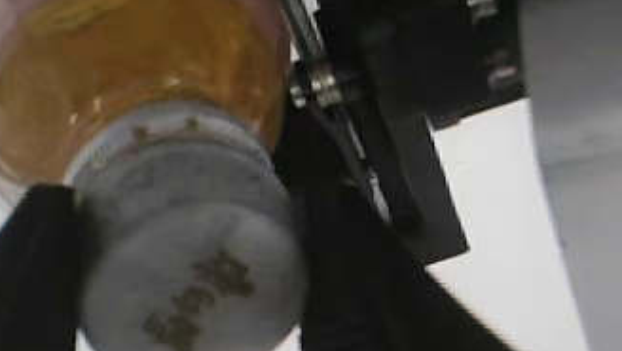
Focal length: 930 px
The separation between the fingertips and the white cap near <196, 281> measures 1 cm.
